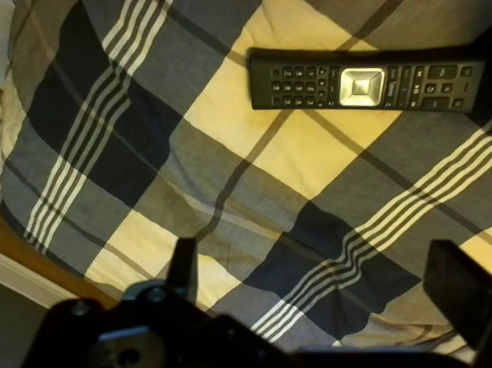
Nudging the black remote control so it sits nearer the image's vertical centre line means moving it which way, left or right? left
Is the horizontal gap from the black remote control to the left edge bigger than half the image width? yes
